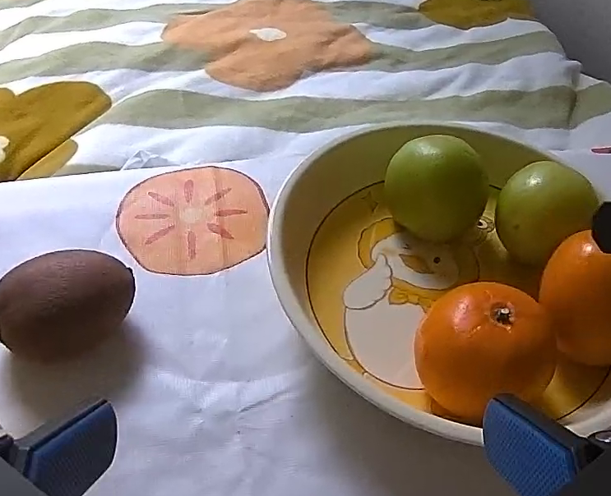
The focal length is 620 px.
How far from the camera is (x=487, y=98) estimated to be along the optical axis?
770mm

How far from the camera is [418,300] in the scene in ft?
0.96

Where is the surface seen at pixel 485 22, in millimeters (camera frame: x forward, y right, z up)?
(912, 290, 364)

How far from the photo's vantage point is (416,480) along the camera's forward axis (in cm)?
23.3

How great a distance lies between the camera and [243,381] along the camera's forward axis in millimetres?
260

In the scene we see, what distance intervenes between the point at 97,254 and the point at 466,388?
0.17 metres

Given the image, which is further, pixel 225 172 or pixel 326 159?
pixel 225 172

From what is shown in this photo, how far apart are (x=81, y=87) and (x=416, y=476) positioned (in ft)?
2.14

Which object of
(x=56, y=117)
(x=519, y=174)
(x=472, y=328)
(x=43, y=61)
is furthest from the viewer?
(x=43, y=61)

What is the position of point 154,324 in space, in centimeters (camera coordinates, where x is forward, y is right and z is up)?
(27.5, -7.0, -3.5)

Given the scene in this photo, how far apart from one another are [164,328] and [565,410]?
0.609 feet

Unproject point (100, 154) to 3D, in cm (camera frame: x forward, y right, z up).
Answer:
(61.6, -21.5, 9.9)

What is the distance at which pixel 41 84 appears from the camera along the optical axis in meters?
0.72

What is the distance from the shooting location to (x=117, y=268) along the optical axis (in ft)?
0.86

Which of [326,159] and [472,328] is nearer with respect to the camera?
[472,328]

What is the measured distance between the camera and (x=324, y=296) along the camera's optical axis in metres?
0.29

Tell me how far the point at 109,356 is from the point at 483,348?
6.27 inches

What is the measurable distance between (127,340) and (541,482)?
0.21 meters

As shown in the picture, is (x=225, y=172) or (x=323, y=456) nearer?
(x=323, y=456)

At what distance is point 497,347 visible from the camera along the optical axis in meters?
0.23

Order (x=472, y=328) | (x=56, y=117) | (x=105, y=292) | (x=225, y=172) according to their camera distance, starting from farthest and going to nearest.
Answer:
(x=56, y=117)
(x=225, y=172)
(x=105, y=292)
(x=472, y=328)

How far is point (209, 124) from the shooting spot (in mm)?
685

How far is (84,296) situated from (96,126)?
459 millimetres
